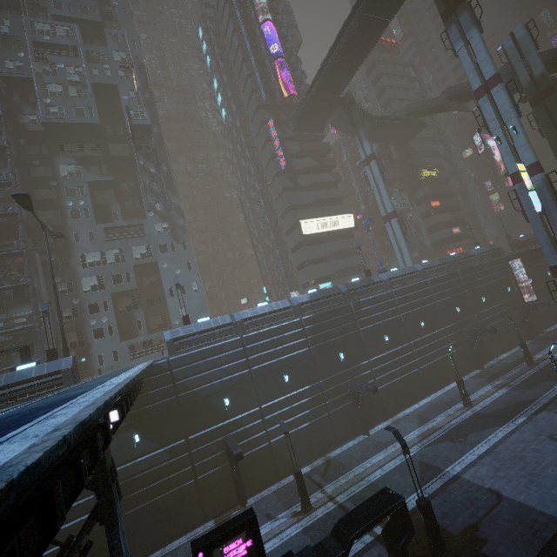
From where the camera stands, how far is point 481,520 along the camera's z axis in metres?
14.1

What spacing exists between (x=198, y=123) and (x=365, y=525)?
8066 centimetres

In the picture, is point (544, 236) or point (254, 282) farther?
point (254, 282)

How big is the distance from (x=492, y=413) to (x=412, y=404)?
23.8 feet

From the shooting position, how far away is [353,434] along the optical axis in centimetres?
2586

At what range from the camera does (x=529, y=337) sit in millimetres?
38188

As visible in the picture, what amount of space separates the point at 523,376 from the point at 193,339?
32615 mm

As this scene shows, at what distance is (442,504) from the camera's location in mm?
15688

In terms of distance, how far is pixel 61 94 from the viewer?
34.2 meters

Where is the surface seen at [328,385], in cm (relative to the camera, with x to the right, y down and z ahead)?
(465, 990, 2586)

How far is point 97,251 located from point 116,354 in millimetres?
12716

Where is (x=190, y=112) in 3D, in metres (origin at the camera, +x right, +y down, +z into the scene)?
(-22.82, -42.83, 71.94)

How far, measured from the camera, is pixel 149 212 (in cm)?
3753

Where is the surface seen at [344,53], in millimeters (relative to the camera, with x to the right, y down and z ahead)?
(8081, -27668, 34250)

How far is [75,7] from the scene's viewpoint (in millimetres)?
39031

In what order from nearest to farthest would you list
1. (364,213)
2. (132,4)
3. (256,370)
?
(256,370)
(364,213)
(132,4)

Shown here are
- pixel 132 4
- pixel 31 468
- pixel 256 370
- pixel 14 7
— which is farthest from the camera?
pixel 132 4

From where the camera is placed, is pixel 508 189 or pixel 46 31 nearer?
pixel 46 31

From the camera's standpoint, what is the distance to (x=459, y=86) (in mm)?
38906

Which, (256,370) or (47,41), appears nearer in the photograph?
(256,370)

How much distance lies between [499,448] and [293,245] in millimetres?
32727

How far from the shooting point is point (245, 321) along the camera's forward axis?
24.9 m

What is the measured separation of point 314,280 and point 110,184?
31743 mm
